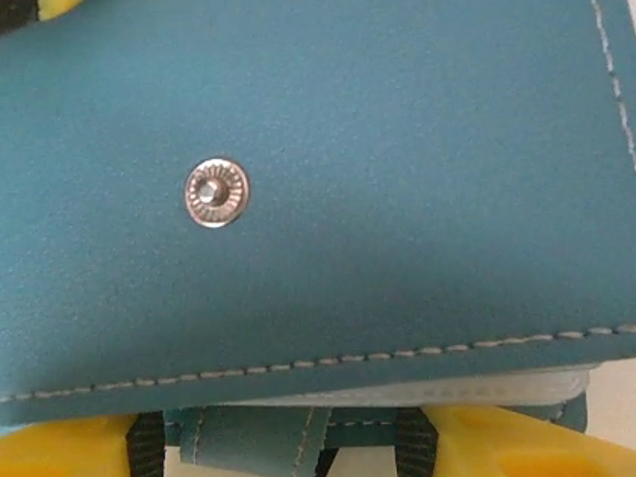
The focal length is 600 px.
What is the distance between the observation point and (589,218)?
0.222 ft

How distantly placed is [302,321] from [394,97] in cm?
2.9

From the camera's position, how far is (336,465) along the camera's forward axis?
102mm

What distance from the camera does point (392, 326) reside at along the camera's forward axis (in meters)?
0.069

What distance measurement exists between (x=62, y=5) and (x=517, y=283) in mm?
62

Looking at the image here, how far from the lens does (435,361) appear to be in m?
0.068

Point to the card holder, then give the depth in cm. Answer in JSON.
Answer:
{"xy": [282, 165], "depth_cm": 7.3}

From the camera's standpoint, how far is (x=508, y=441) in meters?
0.075

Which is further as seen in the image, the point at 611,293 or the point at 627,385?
the point at 627,385

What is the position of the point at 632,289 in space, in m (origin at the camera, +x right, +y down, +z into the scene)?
(0.033, 0.005, 0.066)

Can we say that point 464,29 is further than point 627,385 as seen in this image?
No

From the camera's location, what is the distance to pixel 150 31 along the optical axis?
78mm

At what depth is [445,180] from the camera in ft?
0.230

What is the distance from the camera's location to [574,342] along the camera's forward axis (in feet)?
0.217

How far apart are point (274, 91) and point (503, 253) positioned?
0.033 metres

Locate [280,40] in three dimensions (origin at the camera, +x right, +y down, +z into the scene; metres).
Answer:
(-0.005, -0.025, 0.075)

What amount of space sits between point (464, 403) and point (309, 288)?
0.099 feet
